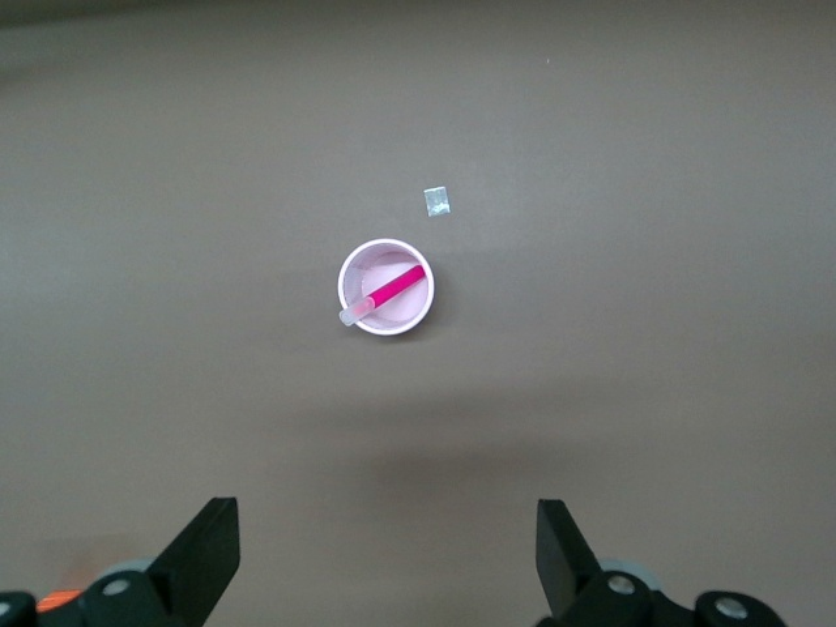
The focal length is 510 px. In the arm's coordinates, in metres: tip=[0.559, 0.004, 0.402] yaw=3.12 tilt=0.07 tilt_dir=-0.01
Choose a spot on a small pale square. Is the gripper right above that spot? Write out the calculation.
Small pale square: pixel (439, 200)
Going straight down, the gripper lands at: (439, 342)
Error right in the picture ~ 0.002 m
Error up in the picture ~ 0.158 m
Picture right, in the arm's axes = (cos(yaw), sin(yaw)) = (cos(3.12), sin(3.12)) = (-1.000, 0.022)
Picture up, in the arm's axes = (-sin(yaw), cos(yaw)) = (-0.022, -1.000)
Move = error right * picture right + error up * picture up = 0.002 * (-1.000, 0.022) + 0.158 * (-0.022, -1.000) = (-0.005, -0.158) m
Target = tip + move = (0.559, 0.004) + (-0.005, -0.158) = (0.554, -0.154) m
Distance to move = sqrt((-0.005)**2 + (-0.158)**2) = 0.158 m
Lined up (within 0.02 m)? 0.158 >= 0.02, so no
